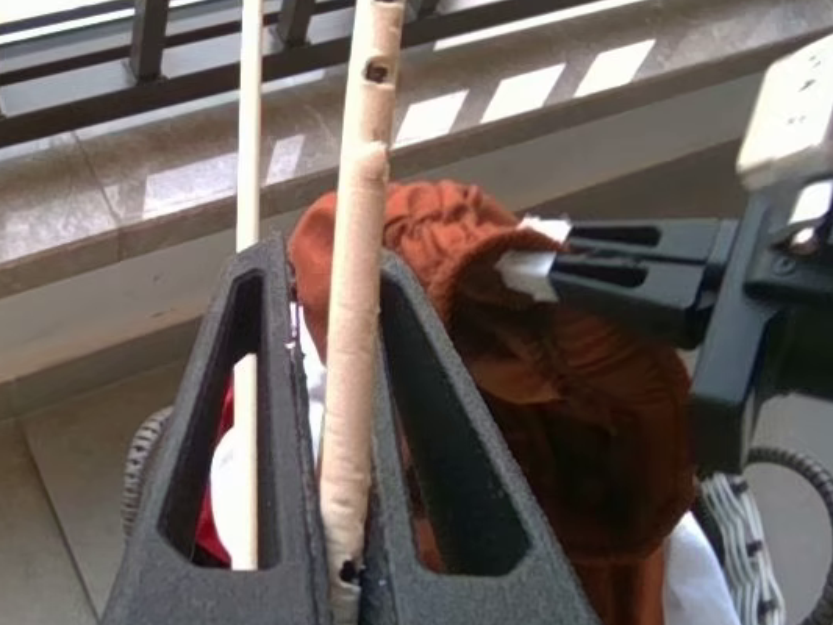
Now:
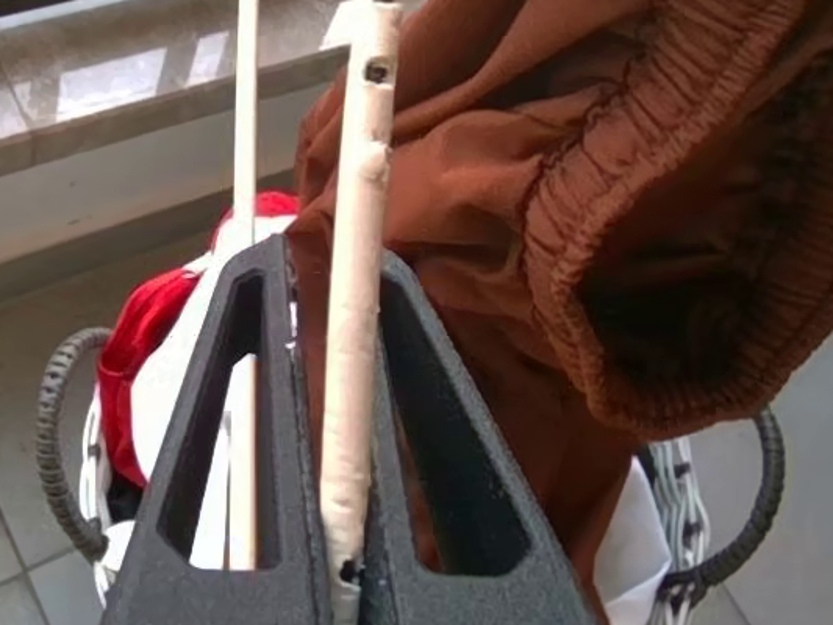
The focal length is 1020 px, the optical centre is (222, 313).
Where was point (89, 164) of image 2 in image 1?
[173, 259]
